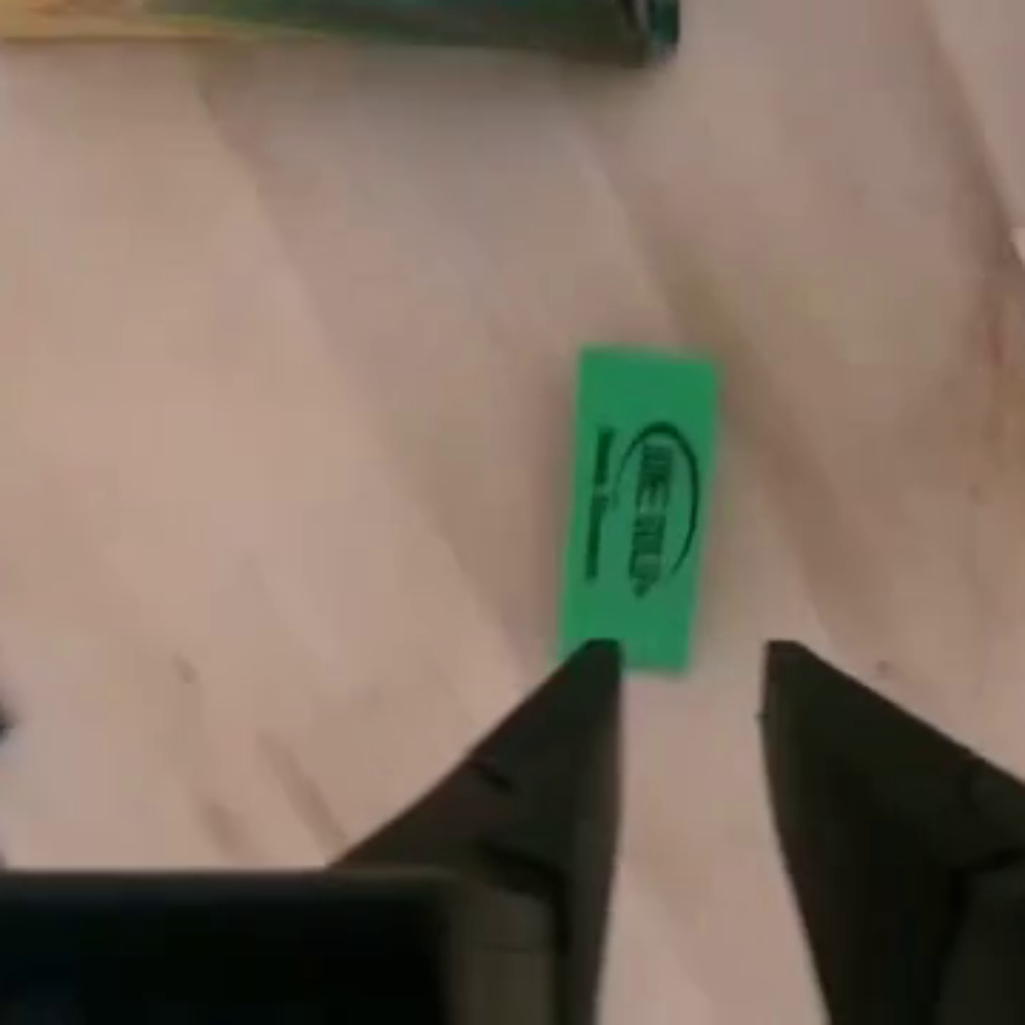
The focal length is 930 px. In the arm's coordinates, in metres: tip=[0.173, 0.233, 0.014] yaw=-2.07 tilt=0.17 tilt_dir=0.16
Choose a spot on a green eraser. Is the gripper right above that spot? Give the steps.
Green eraser: pixel (642, 505)
Going straight down, the gripper lands at: (703, 607)
Gap right in the image ≈ -0.009 m
Gap up in the image ≈ 0.016 m
Image right, in the arm's axes = (cos(yaw), sin(yaw)) = (cos(-2.07), sin(-2.07)) = (-0.479, -0.878)
Image up, in the arm's axes = (-sin(yaw), cos(yaw)) = (0.878, -0.479)
Move = gap right × image right + gap up × image up = -0.009 × (-0.479, -0.878) + 0.016 × (0.878, -0.479) = (0.018, 0.000) m
Goal = tip + move = (0.173, 0.233) + (0.018, 0.000) = (0.191, 0.233) m
Length of the move = √(0.018² + 0.000²) = 0.018 m
Lined up (within 0.02 m)? 0.018 < 0.02, so yes
